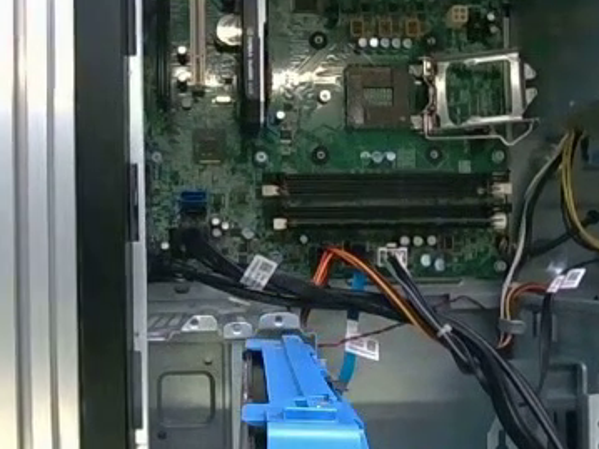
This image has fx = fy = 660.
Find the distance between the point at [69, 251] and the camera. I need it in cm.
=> 42.3 cm
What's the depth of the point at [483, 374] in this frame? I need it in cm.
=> 36.9 cm
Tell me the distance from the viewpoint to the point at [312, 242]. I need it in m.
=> 0.422 m
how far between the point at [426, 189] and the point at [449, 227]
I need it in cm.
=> 3.0 cm
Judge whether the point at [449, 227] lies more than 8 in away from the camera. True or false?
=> true
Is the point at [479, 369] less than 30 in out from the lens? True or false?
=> true
